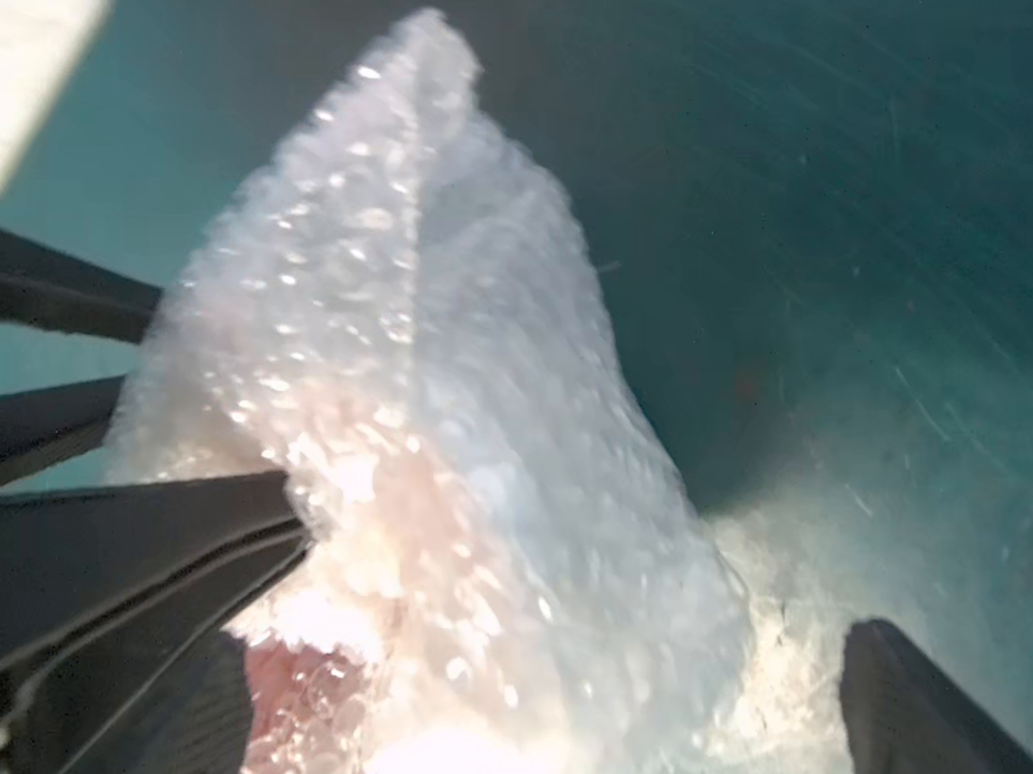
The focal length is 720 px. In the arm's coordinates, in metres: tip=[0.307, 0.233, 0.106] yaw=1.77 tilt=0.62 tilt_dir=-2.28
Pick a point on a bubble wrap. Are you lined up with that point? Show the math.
Bubble wrap: pixel (496, 740)
Spot straight below the gripper: (675, 512)
Error right in the image ~ -0.014 m
Error up in the image ~ -0.020 m
Image right, in the arm's axes = (cos(yaw), sin(yaw)) = (cos(1.77), sin(1.77)) = (-0.198, 0.980)
Image up, in the arm's axes = (-sin(yaw), cos(yaw)) = (-0.980, -0.198)
Move = error right * image right + error up * image up = -0.014 * (-0.198, 0.980) + (-0.020) * (-0.980, -0.198) = (0.022, -0.010) m
Goal = tip + move = (0.307, 0.233) + (0.022, -0.010) = (0.329, 0.223) m
Distance to move = sqrt(0.022**2 + (-0.010)**2) = 0.024 m
Lined up (within 0.02 m)? 0.024 >= 0.02, so no
